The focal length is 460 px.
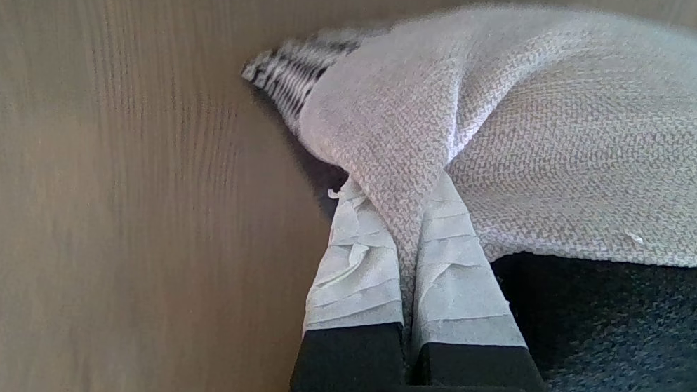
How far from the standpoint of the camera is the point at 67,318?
45.5 centimetres

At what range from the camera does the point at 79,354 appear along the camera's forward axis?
46.7cm

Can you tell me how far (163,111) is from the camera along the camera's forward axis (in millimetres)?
449

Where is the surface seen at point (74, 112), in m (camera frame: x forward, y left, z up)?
(0.420, 0.251, 0.077)

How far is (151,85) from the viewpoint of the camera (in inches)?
17.32

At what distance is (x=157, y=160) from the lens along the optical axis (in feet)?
1.499

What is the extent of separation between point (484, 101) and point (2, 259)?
1.541ft

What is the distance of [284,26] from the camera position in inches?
18.72

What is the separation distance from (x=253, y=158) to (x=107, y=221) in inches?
6.10

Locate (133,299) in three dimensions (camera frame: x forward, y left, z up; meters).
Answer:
(0.476, 0.222, -0.106)

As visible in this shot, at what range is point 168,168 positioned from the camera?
0.462 metres

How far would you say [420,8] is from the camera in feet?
1.743

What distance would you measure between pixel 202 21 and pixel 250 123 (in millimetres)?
108

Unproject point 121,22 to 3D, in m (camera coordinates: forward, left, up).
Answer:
(0.419, 0.208, 0.159)

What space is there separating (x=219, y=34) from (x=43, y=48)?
15.2cm

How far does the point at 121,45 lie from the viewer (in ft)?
1.389

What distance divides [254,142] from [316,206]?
0.337ft

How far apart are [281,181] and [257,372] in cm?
23.3
